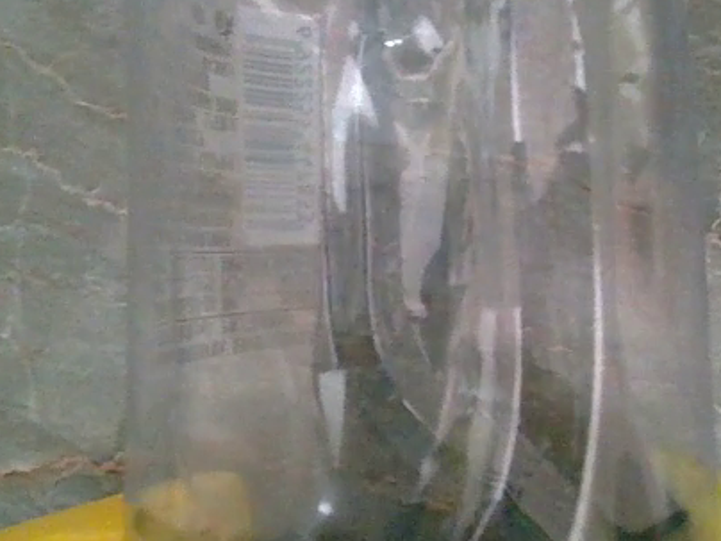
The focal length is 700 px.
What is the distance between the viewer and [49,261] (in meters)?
0.100

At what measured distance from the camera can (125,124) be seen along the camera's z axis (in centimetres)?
10.0

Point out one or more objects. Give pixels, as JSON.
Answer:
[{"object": "clear plastic bottle", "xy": [398, 245]}]

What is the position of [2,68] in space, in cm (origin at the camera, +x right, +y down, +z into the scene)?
(-4.9, -2.8, 10.0)

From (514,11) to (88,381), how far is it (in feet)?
0.259

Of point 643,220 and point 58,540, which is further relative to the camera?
point 643,220

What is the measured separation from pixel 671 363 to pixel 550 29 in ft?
0.172

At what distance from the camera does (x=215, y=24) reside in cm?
10.4

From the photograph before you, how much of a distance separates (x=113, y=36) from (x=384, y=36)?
38mm

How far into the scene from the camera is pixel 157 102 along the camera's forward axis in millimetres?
104

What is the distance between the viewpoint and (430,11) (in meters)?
0.098

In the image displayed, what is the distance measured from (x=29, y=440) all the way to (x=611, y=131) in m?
0.093

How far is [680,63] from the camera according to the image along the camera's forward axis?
9.8 cm

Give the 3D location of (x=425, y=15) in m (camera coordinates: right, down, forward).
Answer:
(0.009, -0.037, 0.099)

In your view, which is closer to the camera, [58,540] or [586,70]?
[58,540]

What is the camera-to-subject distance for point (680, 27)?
0.097m

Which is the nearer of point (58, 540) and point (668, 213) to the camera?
point (58, 540)

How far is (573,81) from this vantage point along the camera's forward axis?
3.94 inches
